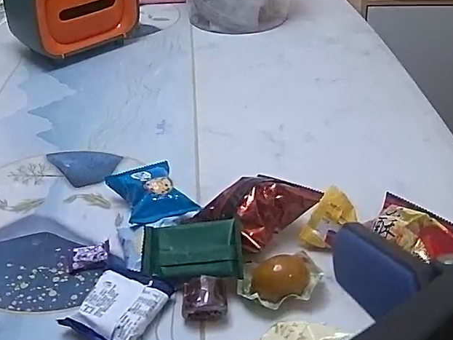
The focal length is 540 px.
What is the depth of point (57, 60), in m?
0.87
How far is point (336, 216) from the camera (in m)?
0.43
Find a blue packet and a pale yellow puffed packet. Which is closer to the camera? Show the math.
Blue packet: at (150, 191), depth ≈ 48.9 cm
Pale yellow puffed packet: at (339, 207), depth ≈ 43.5 cm
Comparison: 43.5 < 48.9
Closer to the camera: pale yellow puffed packet
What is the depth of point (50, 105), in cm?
73.2
